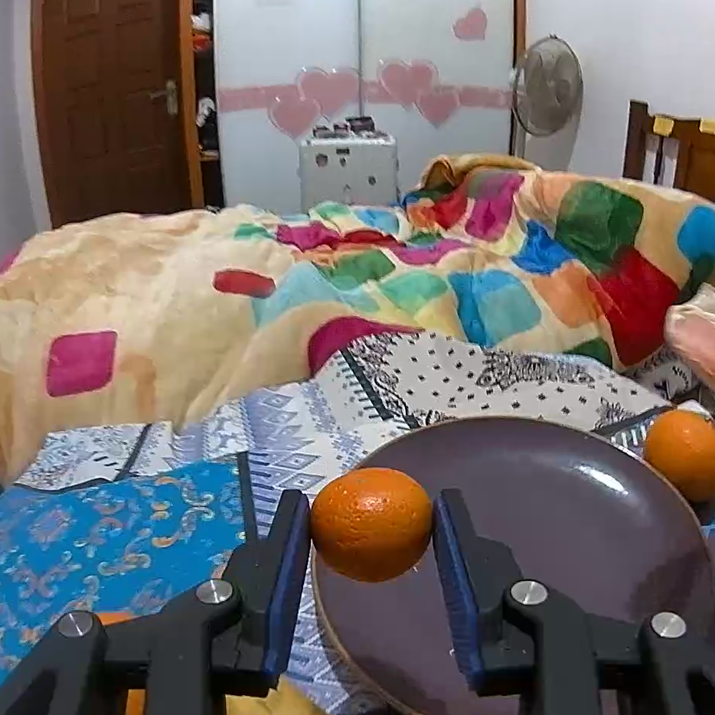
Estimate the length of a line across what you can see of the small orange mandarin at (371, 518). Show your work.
Actual size: about 2.9 cm
Edge pixels: (371, 468), (371, 582)
Size in the image = 582 - 468 = 114 px
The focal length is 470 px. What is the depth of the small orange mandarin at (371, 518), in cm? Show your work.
Distance from the camera = focal length * actual size / size in the image = 470 * 2.9 / 114 = 12.0 cm
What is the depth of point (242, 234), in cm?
78.8
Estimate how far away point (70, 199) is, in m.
2.060
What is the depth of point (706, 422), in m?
0.230
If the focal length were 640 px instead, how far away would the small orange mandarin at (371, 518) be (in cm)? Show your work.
Distance from the camera = focal length * actual size / size in the image = 640 * 2.9 / 114 = 16.3 cm
